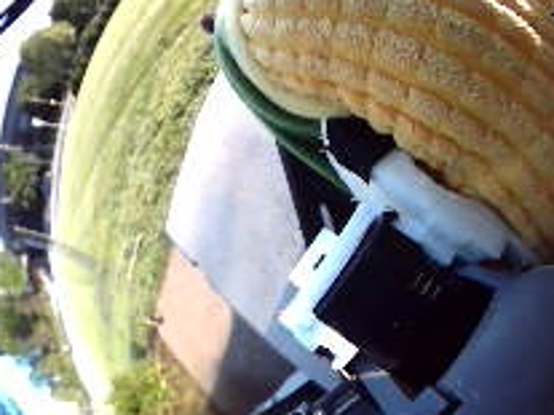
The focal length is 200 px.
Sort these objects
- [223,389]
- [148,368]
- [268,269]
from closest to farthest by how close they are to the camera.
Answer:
[268,269], [223,389], [148,368]

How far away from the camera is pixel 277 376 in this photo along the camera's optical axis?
93.7cm

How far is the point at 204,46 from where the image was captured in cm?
117.4

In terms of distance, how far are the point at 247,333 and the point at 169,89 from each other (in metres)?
1.85

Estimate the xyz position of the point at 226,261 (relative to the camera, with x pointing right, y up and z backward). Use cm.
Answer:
(-9.0, -9.6, -35.2)

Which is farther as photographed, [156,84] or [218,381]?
[156,84]

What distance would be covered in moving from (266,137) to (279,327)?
0.30 m

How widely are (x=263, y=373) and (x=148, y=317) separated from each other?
1336 millimetres

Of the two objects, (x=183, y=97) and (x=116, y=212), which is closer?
(x=183, y=97)

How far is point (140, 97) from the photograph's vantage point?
170.8cm

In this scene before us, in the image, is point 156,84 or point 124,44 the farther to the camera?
point 124,44

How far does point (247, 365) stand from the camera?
1.04m

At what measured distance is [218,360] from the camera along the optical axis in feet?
3.81

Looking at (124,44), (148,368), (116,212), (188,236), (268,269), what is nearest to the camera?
(268,269)

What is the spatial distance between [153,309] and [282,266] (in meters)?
1.88

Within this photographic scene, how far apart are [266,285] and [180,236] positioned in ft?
0.76

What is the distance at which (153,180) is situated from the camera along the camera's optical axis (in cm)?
145.6

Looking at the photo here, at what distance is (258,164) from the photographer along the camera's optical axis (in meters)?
0.31

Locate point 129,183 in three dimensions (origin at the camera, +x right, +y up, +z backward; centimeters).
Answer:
(-147.1, 24.0, -174.1)

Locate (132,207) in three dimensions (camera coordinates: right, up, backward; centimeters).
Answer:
(-138.8, -0.4, -169.2)

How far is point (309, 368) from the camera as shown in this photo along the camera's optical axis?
27.7cm

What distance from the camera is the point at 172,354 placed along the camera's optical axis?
1.45 meters

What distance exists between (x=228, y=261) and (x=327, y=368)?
0.795 feet
